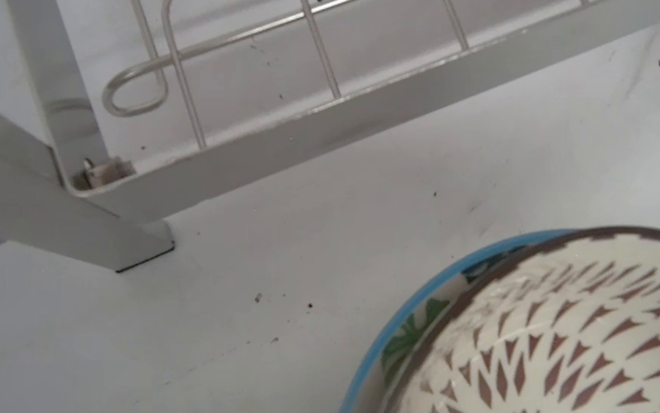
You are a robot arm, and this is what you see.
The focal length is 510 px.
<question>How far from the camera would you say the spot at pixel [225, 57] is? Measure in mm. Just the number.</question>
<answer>182</answer>
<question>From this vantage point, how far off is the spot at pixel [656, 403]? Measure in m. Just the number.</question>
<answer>0.124</answer>
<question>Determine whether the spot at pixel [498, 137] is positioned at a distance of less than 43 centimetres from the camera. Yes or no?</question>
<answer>Yes.</answer>
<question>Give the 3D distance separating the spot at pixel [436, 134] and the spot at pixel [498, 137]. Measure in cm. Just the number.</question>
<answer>2.3</answer>
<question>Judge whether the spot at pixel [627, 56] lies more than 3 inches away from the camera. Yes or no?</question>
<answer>Yes.</answer>
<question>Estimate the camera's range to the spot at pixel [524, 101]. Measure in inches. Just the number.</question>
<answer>7.1</answer>
